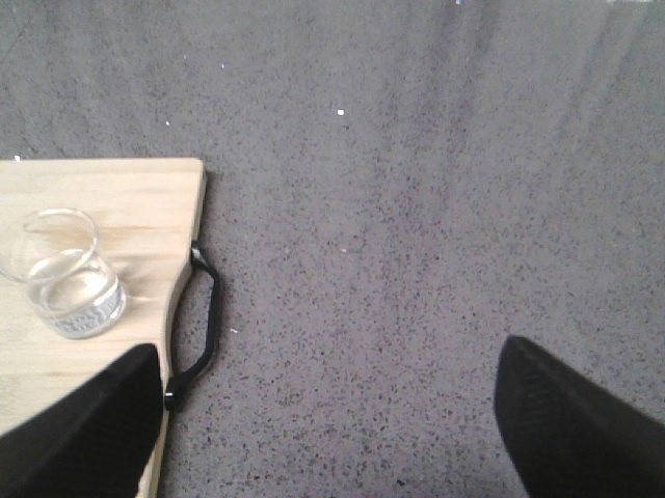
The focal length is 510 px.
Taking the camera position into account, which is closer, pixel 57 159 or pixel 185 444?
pixel 185 444

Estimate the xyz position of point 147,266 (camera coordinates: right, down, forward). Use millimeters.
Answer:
(-120, 18, 323)

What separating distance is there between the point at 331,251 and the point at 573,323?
0.163 metres

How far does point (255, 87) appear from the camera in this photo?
1.587ft

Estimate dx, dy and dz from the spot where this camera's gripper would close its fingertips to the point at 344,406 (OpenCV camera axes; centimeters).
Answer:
(0.4, 6.3, 16.9)

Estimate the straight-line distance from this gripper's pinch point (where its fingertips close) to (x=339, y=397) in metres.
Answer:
0.182

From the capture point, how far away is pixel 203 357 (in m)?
0.290

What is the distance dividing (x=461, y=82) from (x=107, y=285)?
37.2cm

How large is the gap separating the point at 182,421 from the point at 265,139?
24.3cm

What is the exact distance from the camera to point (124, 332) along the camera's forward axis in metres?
0.292

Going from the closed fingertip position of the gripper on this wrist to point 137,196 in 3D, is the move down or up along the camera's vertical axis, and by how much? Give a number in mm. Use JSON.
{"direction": "up", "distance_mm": 61}

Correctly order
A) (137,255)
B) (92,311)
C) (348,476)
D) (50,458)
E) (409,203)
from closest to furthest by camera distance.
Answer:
1. (50,458)
2. (348,476)
3. (92,311)
4. (137,255)
5. (409,203)

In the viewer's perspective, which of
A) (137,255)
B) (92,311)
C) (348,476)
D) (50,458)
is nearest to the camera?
(50,458)

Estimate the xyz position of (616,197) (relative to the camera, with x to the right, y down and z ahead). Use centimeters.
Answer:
(21.9, -3.1, 40.0)

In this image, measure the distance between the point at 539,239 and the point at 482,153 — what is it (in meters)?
0.098

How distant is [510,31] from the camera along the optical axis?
568 millimetres

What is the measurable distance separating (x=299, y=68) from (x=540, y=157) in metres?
0.244

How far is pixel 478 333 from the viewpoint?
12.54 inches

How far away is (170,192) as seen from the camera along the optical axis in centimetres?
36.6

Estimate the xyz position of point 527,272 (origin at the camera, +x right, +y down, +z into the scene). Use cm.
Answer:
(13.1, 2.4, 35.1)

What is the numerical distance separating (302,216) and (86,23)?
0.368m

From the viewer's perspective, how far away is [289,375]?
29.7 cm

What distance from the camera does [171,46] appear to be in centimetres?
52.9

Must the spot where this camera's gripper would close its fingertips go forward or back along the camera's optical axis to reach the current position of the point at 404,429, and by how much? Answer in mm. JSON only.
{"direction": "forward", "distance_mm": 162}

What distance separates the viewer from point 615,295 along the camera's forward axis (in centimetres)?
34.0

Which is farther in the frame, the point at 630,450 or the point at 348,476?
the point at 348,476

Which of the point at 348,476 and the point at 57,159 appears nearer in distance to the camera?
the point at 348,476
